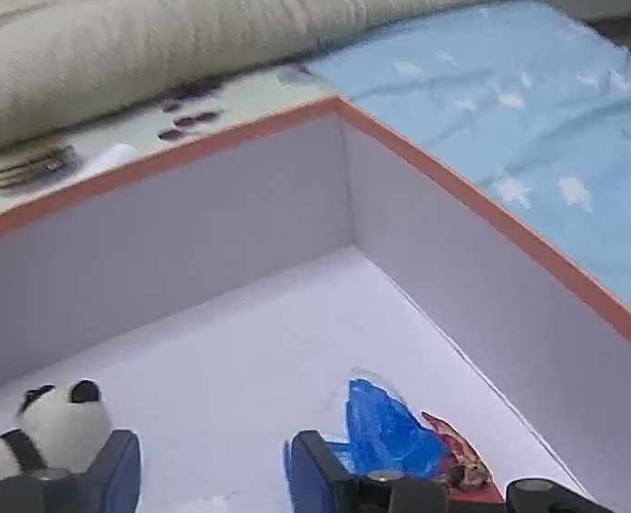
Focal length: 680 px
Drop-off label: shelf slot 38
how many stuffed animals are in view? There is one stuffed animal in view.
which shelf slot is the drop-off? Slot 38
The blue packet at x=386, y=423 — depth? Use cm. Roughly 30.9 cm.
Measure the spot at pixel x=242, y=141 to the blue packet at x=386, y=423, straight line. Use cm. Roughly 19.2 cm.
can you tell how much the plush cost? No, can't tell the price from a photo.
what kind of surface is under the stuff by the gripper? It's the plain white floor of an open, shallow box.
